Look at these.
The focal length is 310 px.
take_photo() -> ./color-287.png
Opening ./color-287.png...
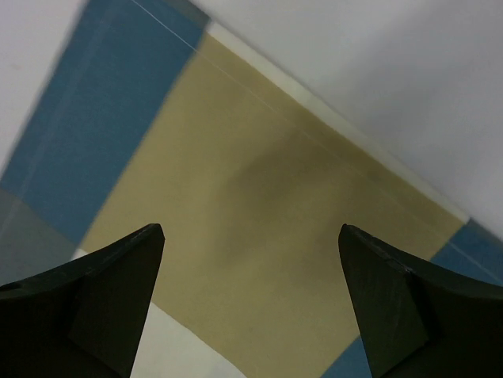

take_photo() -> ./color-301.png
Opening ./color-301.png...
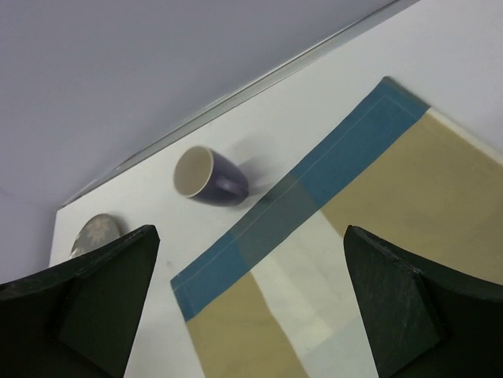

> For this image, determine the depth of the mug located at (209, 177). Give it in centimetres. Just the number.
42.4
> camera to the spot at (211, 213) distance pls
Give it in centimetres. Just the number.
54.3
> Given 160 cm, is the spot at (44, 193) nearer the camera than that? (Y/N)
Y
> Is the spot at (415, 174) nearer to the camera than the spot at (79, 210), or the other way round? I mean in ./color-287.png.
spot at (415, 174)
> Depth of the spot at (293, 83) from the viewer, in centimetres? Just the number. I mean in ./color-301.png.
52.5
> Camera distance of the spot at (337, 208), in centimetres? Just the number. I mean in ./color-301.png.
41.0
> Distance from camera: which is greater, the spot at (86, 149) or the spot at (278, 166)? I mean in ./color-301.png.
spot at (86, 149)
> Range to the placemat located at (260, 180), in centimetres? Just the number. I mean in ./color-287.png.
20.0
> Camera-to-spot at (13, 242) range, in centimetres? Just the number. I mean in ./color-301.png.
81.9
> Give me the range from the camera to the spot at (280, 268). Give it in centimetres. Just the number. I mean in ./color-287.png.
20.8
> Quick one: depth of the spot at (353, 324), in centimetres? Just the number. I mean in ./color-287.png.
21.0
